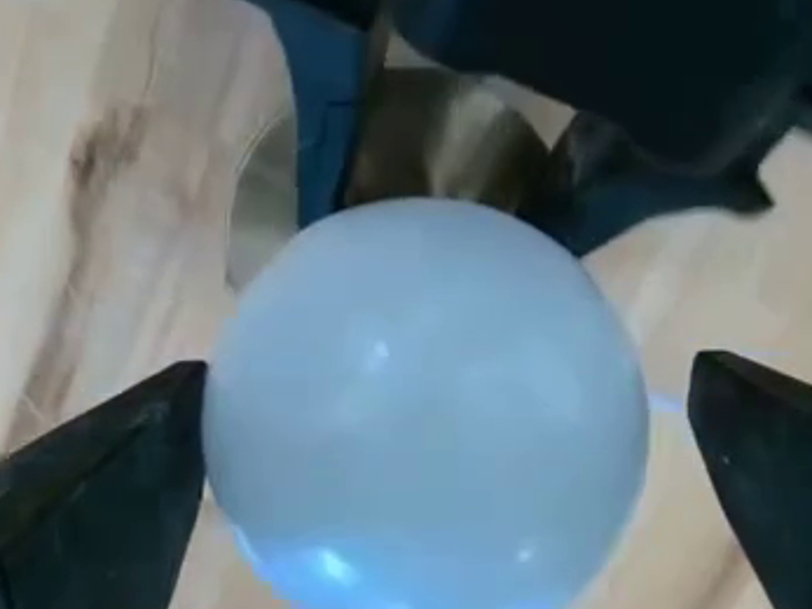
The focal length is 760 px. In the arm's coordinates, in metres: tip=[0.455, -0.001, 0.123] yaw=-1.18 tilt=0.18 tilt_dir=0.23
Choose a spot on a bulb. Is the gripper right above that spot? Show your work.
Bulb: pixel (429, 413)
Going straight down, the gripper lands at: (454, 402)
Error right in the picture ≈ -0.005 m
Error up in the picture ≈ 0.003 m
Picture right, in the arm's axes = (cos(yaw), sin(yaw)) = (cos(-1.18), sin(-1.18)) = (0.381, -0.925)
Picture up, in the arm's axes = (-sin(yaw), cos(yaw)) = (0.925, 0.381)
Move = error right × picture right + error up × picture up = -0.005 × (0.381, -0.925) + 0.003 × (0.925, 0.381) = (0.001, 0.006) m
New position = tip + move = (0.455, -0.001) + (0.001, 0.006) = (0.456, 0.005) m
Distance to move = √(0.001² + 0.006²) = 0.006 m
Lined up (within 0.02 m)? 0.006 < 0.02, so yes
